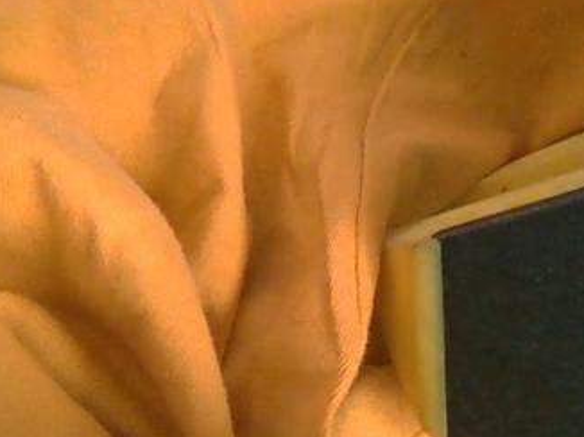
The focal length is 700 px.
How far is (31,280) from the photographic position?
0.103 meters

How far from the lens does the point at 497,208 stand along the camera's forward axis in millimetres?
103

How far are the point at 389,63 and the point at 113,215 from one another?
0.237 ft

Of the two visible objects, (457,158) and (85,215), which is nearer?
(85,215)

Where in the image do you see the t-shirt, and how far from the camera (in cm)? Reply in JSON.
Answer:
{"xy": [92, 194], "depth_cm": 10.1}

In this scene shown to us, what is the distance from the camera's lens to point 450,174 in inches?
5.67

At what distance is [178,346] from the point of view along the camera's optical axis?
0.313 ft

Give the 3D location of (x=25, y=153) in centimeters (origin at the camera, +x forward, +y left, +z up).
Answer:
(10.0, 3.9, 0.9)

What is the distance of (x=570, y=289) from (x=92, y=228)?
0.216 feet

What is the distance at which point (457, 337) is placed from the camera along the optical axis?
0.104 m

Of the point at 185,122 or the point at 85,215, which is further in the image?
the point at 185,122

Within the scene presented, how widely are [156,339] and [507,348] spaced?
0.163 feet

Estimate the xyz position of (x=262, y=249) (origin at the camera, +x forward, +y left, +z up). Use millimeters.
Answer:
(127, 6, -6)

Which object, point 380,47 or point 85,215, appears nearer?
point 85,215

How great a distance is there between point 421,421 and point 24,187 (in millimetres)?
73

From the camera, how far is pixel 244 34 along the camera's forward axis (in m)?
0.138

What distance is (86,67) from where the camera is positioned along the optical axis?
0.421ft

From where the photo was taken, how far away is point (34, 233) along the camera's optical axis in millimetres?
102
